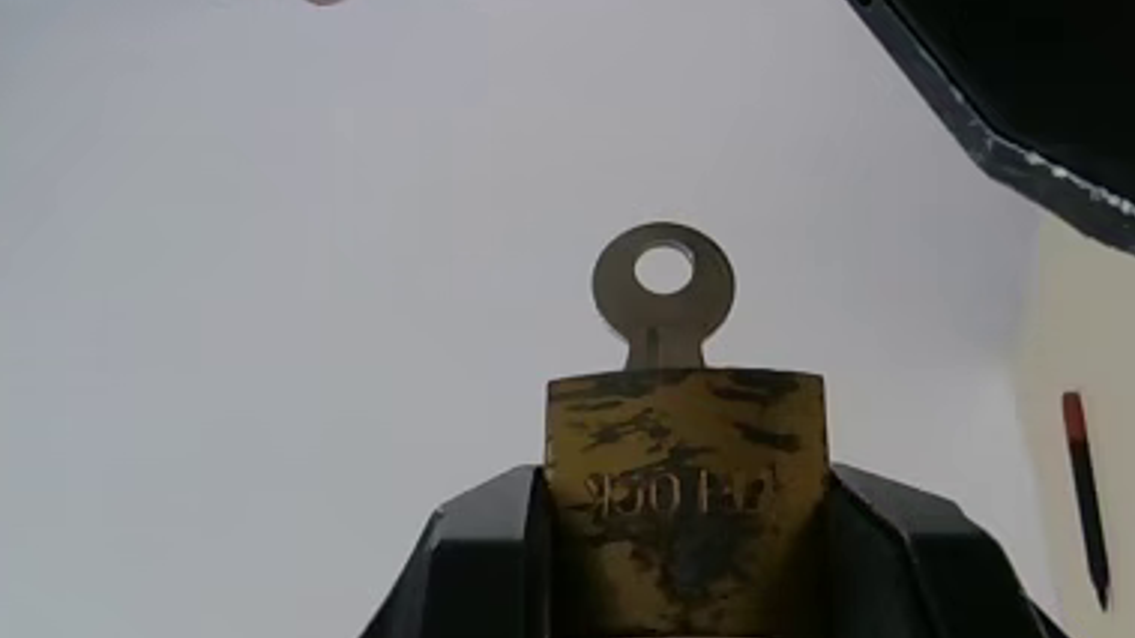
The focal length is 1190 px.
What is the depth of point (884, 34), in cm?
13.3
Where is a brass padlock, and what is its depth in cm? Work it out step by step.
Pixel: (687, 471)
Edge pixels: (549, 441), (825, 441)
Span in the image = 825 − 549 = 276 px
True span ≈ 2.3 cm
Distance = focal length × true span / span in the image = 1190 × 2.3 / 276 = 9.9 cm
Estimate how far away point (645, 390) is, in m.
0.098
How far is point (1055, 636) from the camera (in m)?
0.073
